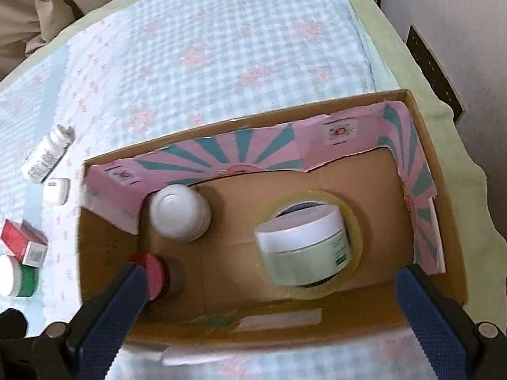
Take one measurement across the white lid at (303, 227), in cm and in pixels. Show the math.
Actual size ≈ 6.4 cm
Edges: (257, 243), (341, 215)
Apparent size = √((341 − 257)² + (243 − 215)²) = 89 px
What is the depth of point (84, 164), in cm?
25.5
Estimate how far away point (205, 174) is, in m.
0.298
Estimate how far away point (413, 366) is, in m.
0.210
